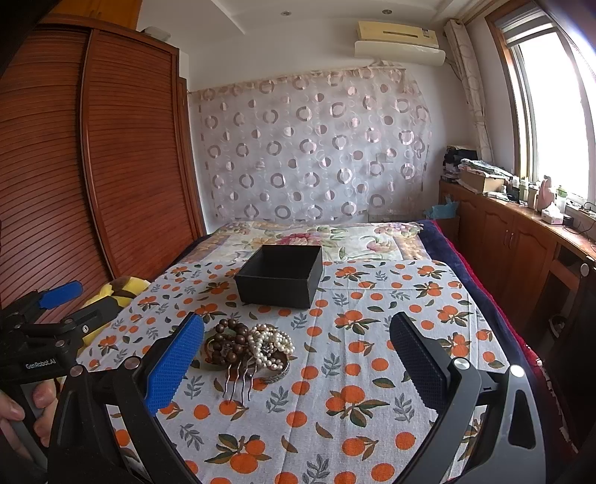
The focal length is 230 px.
distance camera the spot at column 408, row 165
Measure in feet. Format: JSON
Answer: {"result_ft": 6.1}
I'm trying to figure out how much farther back the spot at column 303, row 64 is than the spot at column 254, row 355. Any idea in feet? Format: JSON
Answer: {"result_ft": 4.6}
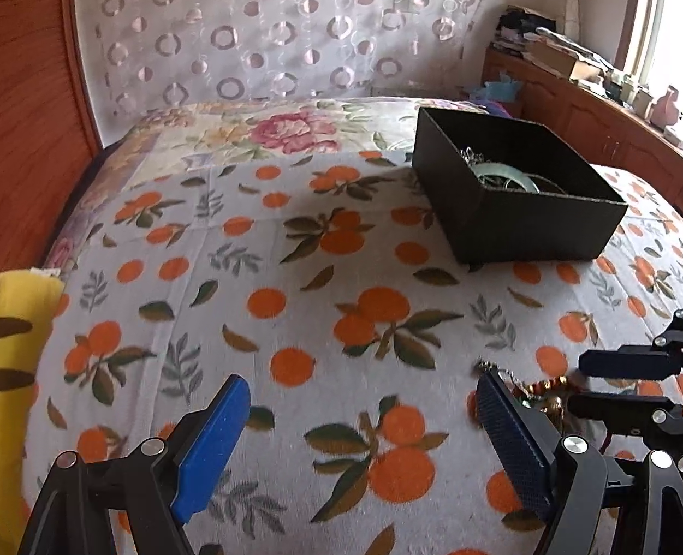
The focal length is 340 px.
distance camera the spot at column 164, row 310
Measure in feet. Format: JSON
Answer: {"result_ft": 0.6}
I'm trying to figure out how much farther back the spot at column 382, row 12 is than the spot at column 357, row 120. Any idea in feet? Format: JSON
Answer: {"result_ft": 1.5}
